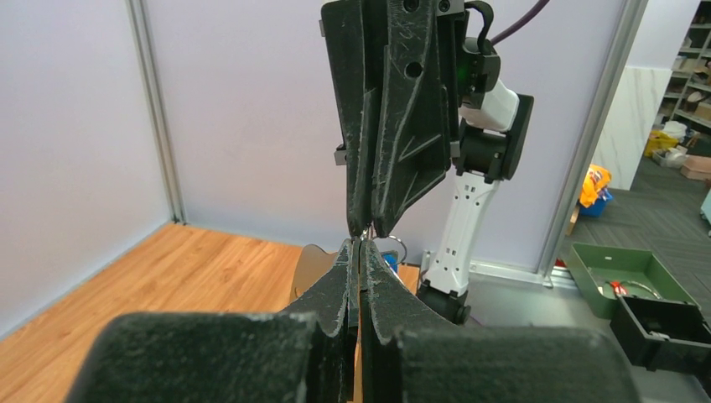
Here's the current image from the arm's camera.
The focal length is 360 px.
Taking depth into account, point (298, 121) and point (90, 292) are 58.0cm apart.
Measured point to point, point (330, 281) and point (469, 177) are 49.1cm apart.
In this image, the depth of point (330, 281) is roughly 9.8cm.
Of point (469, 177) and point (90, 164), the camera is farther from point (90, 164).
